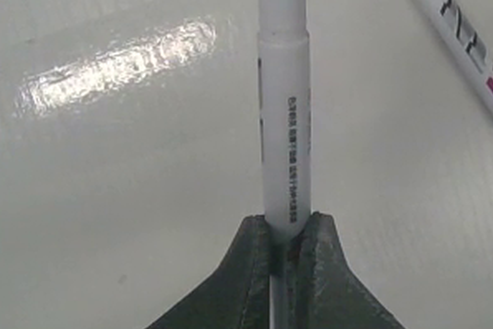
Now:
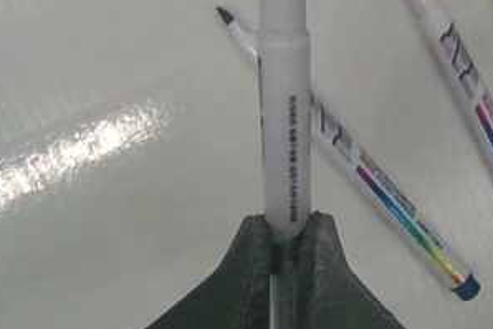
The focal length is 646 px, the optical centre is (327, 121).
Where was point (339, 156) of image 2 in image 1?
[471, 65]
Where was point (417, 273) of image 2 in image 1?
out of view
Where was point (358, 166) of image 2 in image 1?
[489, 78]
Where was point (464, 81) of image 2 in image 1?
out of view
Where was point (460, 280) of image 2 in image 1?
out of view
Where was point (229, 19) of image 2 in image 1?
out of view
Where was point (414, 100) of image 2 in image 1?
out of view
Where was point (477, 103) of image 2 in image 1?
out of view
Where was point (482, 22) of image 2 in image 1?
out of view
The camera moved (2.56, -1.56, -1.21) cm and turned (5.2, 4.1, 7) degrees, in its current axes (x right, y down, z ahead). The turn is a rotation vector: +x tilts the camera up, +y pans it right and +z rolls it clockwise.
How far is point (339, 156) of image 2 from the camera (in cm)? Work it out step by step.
In image 1: (471, 65)
Lens distortion: small
Corrected for the turn = (471, 65) rotated by (-5.2, -4.1, -7) degrees = (418, 110)
Disparity in x = 418 − 339 = 79 px
Pixels from centre = 418 − 327 = 91 px
Depth = (focal length × move right − pixels from centre × move ahead) ÷ disparity = (646 × 2.56 − 91 × (-1.21)) ÷ 79 = (1653.76 − (-110.11)) ÷ 79 = 1763.87 ÷ 79 = 22.3 cm
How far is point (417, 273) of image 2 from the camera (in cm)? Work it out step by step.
In image 1: out of view, so can't triangulate
Depth ≈ 23.3 cm
